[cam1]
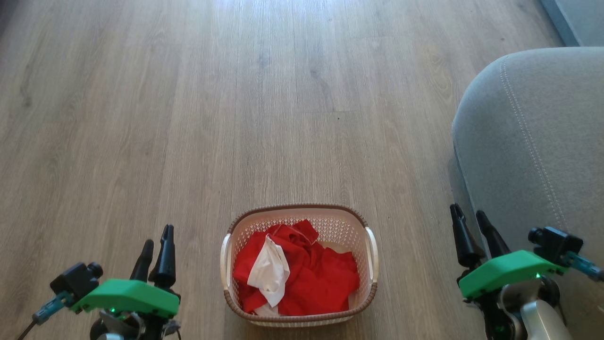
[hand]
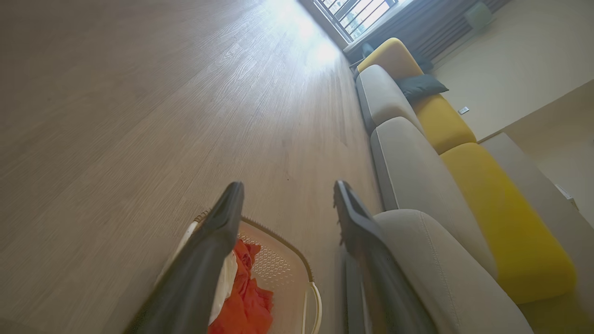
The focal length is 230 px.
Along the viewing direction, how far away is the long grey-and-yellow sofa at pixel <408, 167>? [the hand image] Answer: about 1342 millimeters
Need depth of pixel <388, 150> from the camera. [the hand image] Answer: about 1568 millimeters
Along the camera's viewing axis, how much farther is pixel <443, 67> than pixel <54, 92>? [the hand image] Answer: about 2664 millimeters
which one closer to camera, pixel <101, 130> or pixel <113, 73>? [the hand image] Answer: pixel <101, 130>
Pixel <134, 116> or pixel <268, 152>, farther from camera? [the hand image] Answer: pixel <268, 152>
